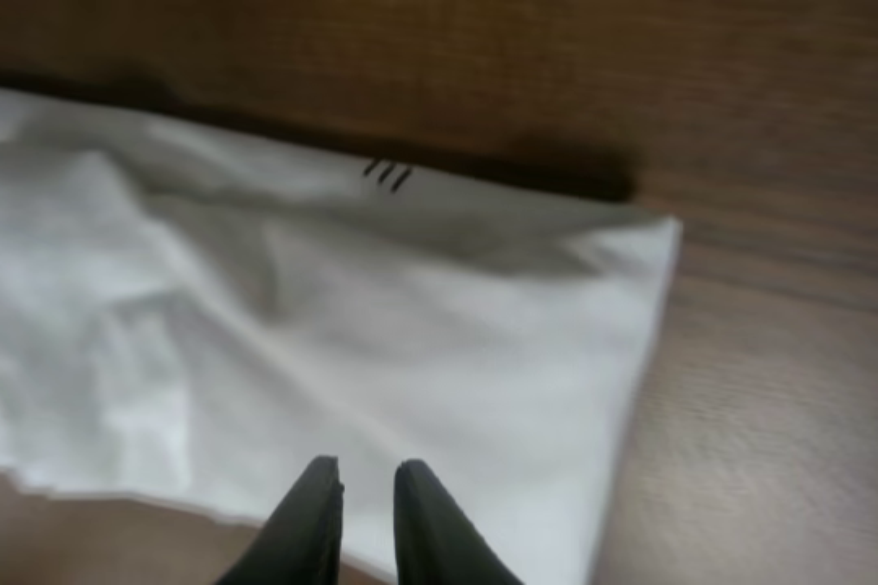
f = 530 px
What side-to-side motion aligns the claw with the white cloth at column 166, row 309? No need to be exact.
=> Left 67 mm
Along the gripper's pointing direction, would the white cloth lie beyond a 50 mm advance?
=> Yep
